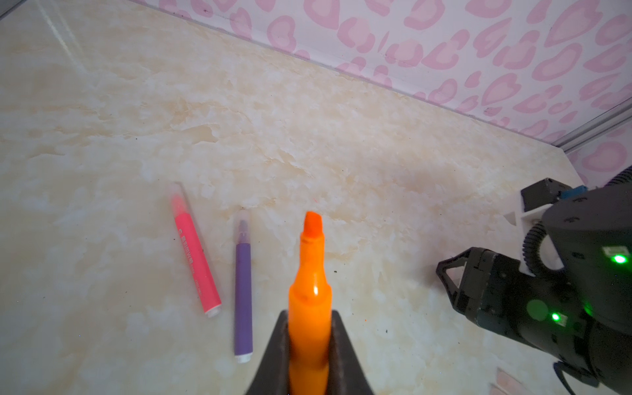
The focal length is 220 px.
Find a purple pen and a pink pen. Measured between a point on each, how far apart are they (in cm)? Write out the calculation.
Purple pen: at (243, 290), depth ≈ 21.4 cm
Pink pen: at (194, 263), depth ≈ 21.1 cm
Gap across the image ≈ 5.3 cm
Depth gap = 21.4 − 21.1 = 0.3 cm
Straight-line distance = √(gap across the image² + depth gap²) = √(5.3² + 0.3²) = 5.3 cm
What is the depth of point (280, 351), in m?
0.065
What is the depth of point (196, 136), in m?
0.286
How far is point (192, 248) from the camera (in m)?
0.216
